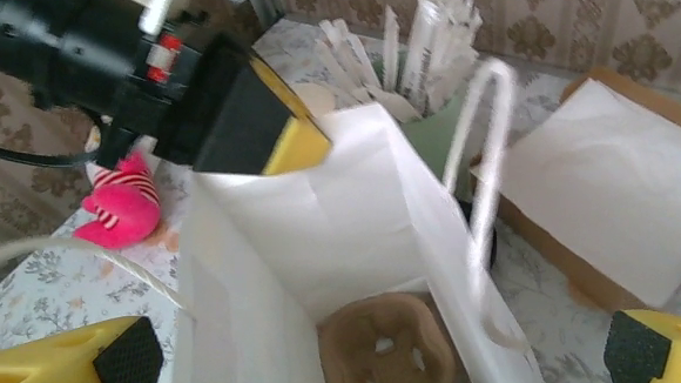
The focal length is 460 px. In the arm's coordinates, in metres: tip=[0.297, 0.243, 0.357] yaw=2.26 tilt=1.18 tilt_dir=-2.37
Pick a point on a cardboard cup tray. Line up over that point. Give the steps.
Cardboard cup tray: pixel (386, 350)
Going straight down, the gripper lands: below the image
Offset right in the image ≈ -0.058 m
Offset up in the image ≈ 0.112 m
Image right, in the arm's axes = (cos(yaw), sin(yaw)) = (cos(2.26), sin(2.26)) = (-0.636, 0.772)
Image up, in the arm's axes = (-sin(yaw), cos(yaw)) = (-0.772, -0.636)
Move = offset right * image right + offset up * image up = -0.058 * (-0.636, 0.772) + 0.112 * (-0.772, -0.636) = (-0.050, -0.116) m
Goal = tip + move = (0.297, 0.243) + (-0.050, -0.116) = (0.247, 0.127) m
Distance to move = sqrt((-0.050)^2 + (-0.116)^2) = 0.126 m
Lined up before the move (within 0.02 m)? 0.126 >= 0.02, so no
